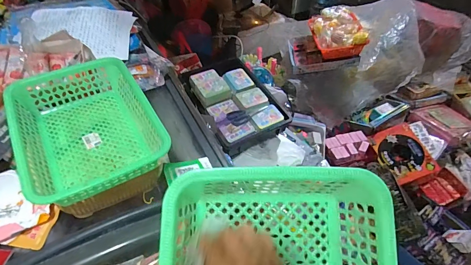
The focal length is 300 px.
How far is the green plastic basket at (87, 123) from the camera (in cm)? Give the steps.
Edge pixels: (17, 173), (168, 132)
Physical size ≈ 29.9 cm
Apparent size = √((168 - 17)² + (173 - 132)²) = 156 px
Depth = focal length × physical size / apparent size = 300 × 29.9 / 156 = 57.5 cm
